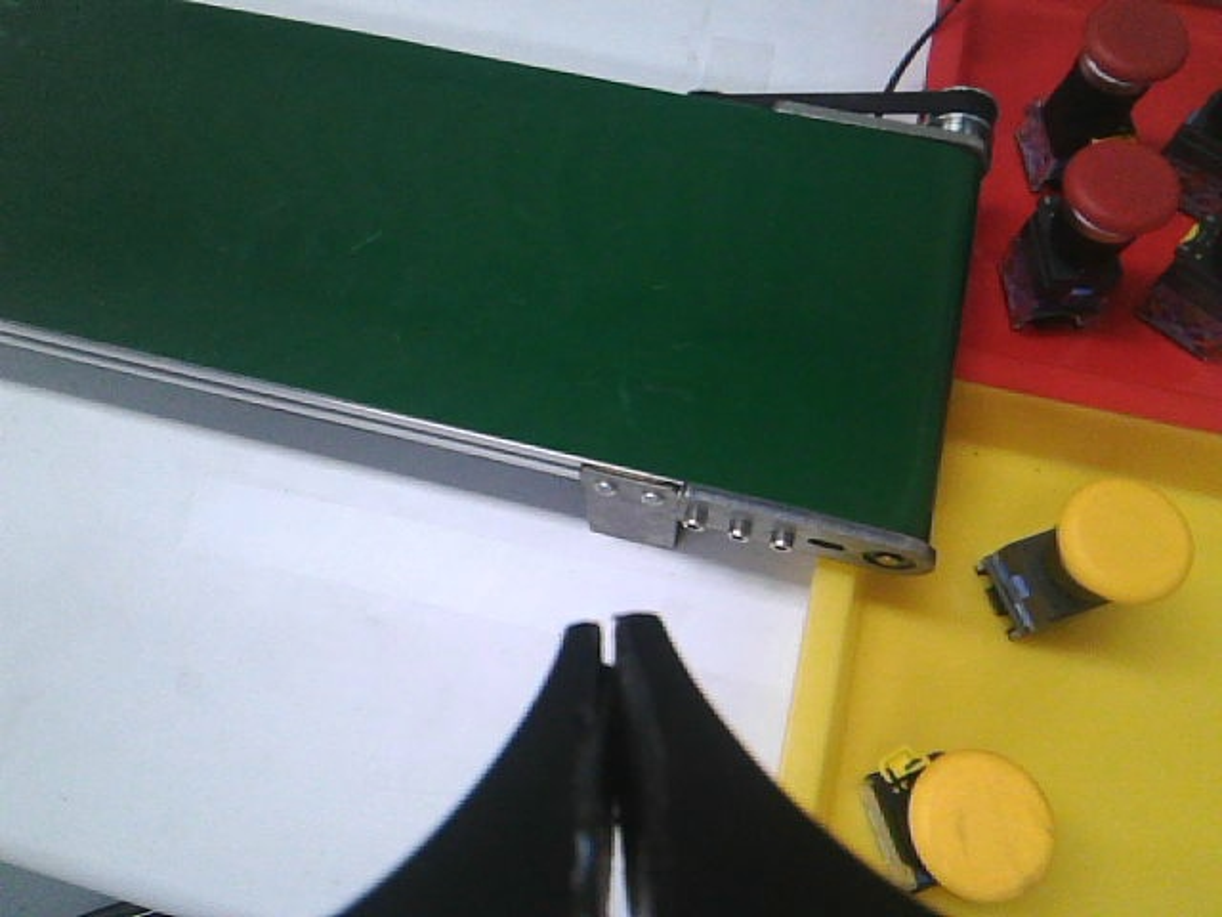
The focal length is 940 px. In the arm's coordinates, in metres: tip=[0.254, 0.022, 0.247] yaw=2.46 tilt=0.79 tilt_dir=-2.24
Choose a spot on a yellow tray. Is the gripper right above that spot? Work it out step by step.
Yellow tray: at (1104, 702)
Where the gripper would land: (634, 811)
Error right in the image ≈ 0.167 m
Error up in the image ≈ 0.034 m
Image right, in the arm's axes = (cos(yaw), sin(yaw)) = (cos(2.46), sin(2.46)) = (-0.777, 0.630)
Image up, in the arm's axes = (-sin(yaw), cos(yaw)) = (-0.630, -0.777)
Move = error right · image right + error up · image up = 0.167 · (-0.777, 0.630) + 0.034 · (-0.630, -0.777) = (-0.151, 0.079) m
Goal = tip + move = (0.254, 0.022) + (-0.151, 0.079) = (0.103, 0.101) m
Length of the move = √((-0.151)² + 0.079²) = 0.170 m
Lined up (within 0.02 m)? 0.170 ≥ 0.02, so no
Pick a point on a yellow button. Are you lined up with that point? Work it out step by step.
Yellow button: at (978, 812)
Where the gripper would land: (634, 811)
Error right in the image ≈ 0.092 m
Error up in the image ≈ -0.006 m
Image right, in the arm's axes = (cos(yaw), sin(yaw)) = (cos(2.46), sin(2.46)) = (-0.777, 0.630)
Image up, in the arm's axes = (-sin(yaw), cos(yaw)) = (-0.630, -0.777)
Move = error right · image right + error up · image up = 0.092 · (-0.777, 0.630) + (-0.006) · (-0.630, -0.777) = (-0.068, 0.063) m
Goal = tip + move = (0.254, 0.022) + (-0.068, 0.063) = (0.186, 0.085) m
Length of the move = √((-0.068)² + 0.063²) = 0.093 m
Lined up (within 0.02 m)? 0.093 ≥ 0.02, so no
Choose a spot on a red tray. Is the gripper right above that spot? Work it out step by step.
Red tray: at (1012, 48)
Where the gripper would land: (634, 811)
Error right in the image ≈ 0.185 m
Error up in the image ≈ 0.329 m
Image right, in the arm's axes = (cos(yaw), sin(yaw)) = (cos(2.46), sin(2.46)) = (-0.777, 0.630)
Image up, in the arm's axes = (-sin(yaw), cos(yaw)) = (-0.630, -0.777)
Move = error right · image right + error up · image up = 0.185 · (-0.777, 0.630) + 0.329 · (-0.630, -0.777) = (-0.351, -0.139) m
Goal = tip + move = (0.254, 0.022) + (-0.351, -0.139) = (-0.097, -0.117) m
Length of the move = √((-0.351)² + (-0.139)²) = 0.378 m
Lined up (within 0.02 m)? 0.378 ≥ 0.02, so no
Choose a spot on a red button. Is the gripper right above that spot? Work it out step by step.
Red button: at (1135, 42)
Where the gripper would land: (634, 811)
Error right in the image ≈ 0.189 m
Error up in the image ≈ 0.254 m
Image right, in the arm's axes = (cos(yaw), sin(yaw)) = (cos(2.46), sin(2.46)) = (-0.777, 0.630)
Image up, in the arm's axes = (-sin(yaw), cos(yaw)) = (-0.630, -0.777)
Move = error right · image right + error up · image up = 0.189 · (-0.777, 0.630) + 0.254 · (-0.630, -0.777) = (-0.307, -0.078) m
Goal = tip + move = (0.254, 0.022) + (-0.307, -0.078) = (-0.053, -0.056) m
Length of the move = √((-0.307)² + (-0.078)²) = 0.317 m
Lined up (within 0.02 m)? 0.317 ≥ 0.02, so no
